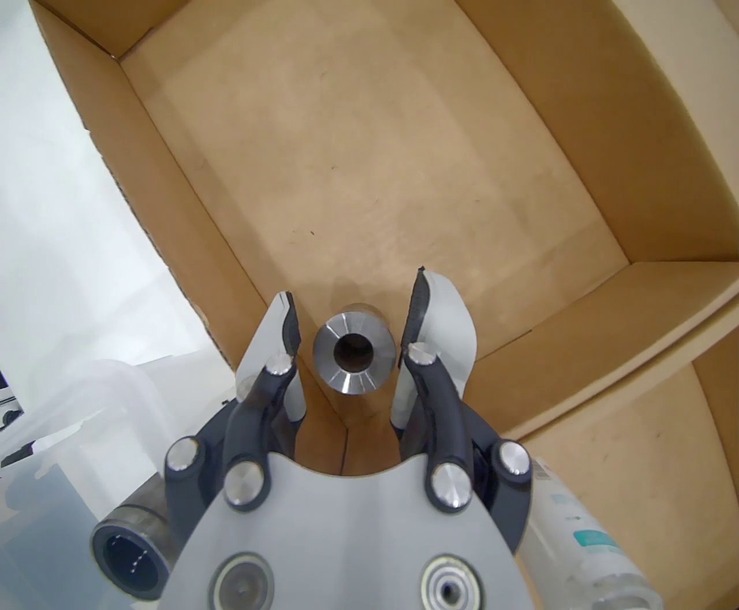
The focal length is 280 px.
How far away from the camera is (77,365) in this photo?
199 millimetres

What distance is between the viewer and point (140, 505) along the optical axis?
132 millimetres

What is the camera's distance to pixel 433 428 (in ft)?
0.225

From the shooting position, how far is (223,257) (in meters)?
0.163

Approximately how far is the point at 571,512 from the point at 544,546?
0.020 metres

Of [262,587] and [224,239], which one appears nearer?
[262,587]

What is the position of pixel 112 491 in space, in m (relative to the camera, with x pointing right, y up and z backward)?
(-0.193, -0.156, -0.202)

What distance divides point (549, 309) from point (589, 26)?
13.7 centimetres

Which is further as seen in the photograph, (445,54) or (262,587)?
(445,54)

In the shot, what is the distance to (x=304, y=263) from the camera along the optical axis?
172mm

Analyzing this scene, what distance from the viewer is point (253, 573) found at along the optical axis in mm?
44

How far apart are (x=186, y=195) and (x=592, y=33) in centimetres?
21.9

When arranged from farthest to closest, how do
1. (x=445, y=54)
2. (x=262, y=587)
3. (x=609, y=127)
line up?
(x=445, y=54) > (x=609, y=127) > (x=262, y=587)

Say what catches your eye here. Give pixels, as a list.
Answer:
- metal sleeve [353, 353]

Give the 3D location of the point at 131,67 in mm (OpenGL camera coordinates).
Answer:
(-156, 156, -176)

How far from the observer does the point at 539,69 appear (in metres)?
0.132

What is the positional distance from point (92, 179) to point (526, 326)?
0.312 meters

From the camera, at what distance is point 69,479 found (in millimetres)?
204
